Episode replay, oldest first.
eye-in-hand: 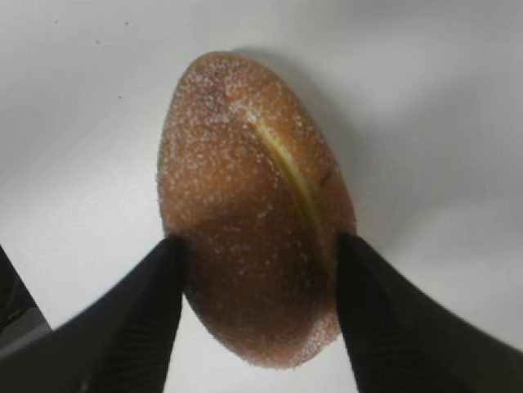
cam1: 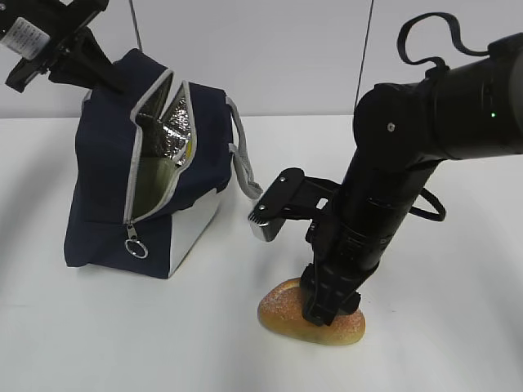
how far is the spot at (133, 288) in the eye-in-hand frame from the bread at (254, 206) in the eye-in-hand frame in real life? 3.8 centimetres
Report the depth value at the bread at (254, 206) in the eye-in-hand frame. 11.1 centimetres
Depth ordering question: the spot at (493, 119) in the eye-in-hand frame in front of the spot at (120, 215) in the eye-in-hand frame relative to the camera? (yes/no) yes
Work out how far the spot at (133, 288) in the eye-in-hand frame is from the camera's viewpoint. 8.8 centimetres
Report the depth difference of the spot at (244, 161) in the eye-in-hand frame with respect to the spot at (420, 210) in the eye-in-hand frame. -6.2 centimetres
